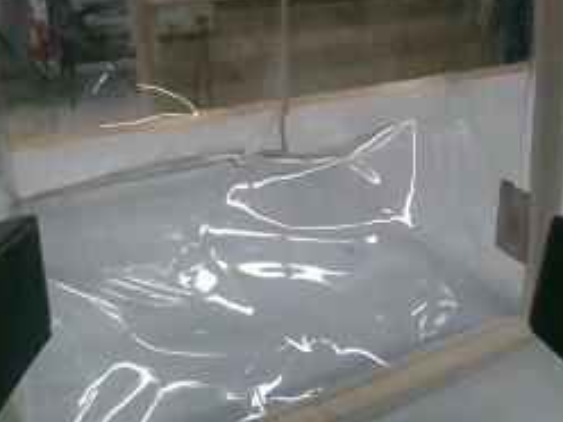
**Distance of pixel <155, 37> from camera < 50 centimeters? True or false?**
True

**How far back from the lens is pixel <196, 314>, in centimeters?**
Somewhere near 22.6 centimeters.

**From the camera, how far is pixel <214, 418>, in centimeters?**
About 17.5 centimeters from the camera.

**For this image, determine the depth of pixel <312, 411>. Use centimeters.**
Somewhere near 16.4 centimeters.

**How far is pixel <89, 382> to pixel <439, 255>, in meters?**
Just about 0.184 meters.

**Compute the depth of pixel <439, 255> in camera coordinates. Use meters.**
Pixel <439, 255> sits about 0.269 meters away.

